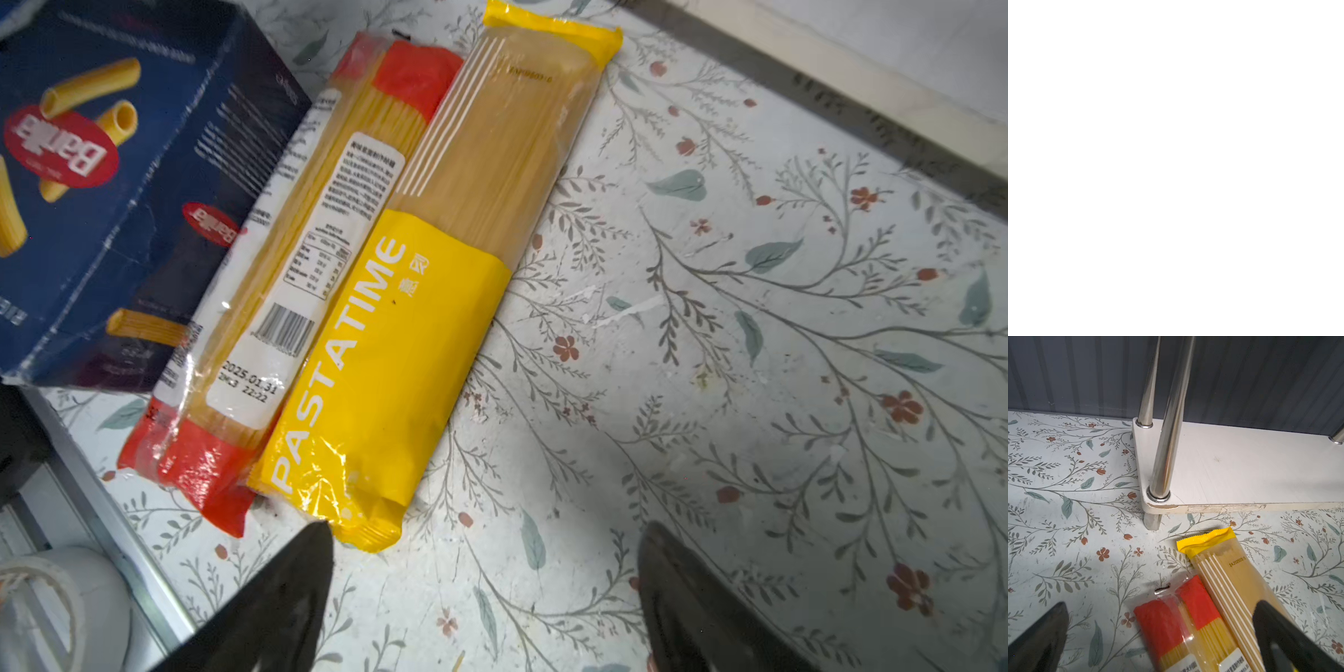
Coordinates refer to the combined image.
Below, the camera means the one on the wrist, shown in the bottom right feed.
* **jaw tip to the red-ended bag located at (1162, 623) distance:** 4.1 inches
